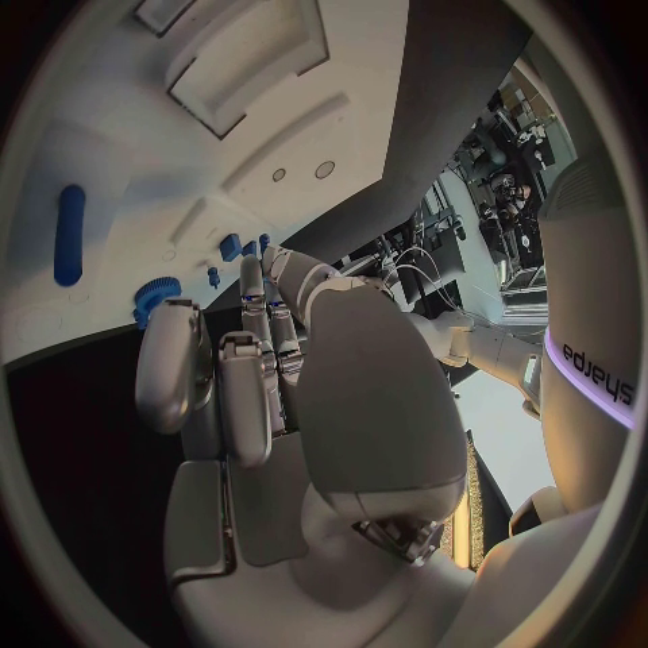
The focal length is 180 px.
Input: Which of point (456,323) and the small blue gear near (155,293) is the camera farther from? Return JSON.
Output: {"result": "point (456,323)"}
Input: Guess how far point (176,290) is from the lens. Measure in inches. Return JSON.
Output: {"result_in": 7.3}
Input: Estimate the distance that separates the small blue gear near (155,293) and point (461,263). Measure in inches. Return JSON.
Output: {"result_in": 69.5}
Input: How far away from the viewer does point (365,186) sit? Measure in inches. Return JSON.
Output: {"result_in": 9.4}
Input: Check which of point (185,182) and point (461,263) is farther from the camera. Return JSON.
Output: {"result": "point (461,263)"}
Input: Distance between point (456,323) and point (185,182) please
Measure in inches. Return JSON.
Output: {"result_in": 21.3}
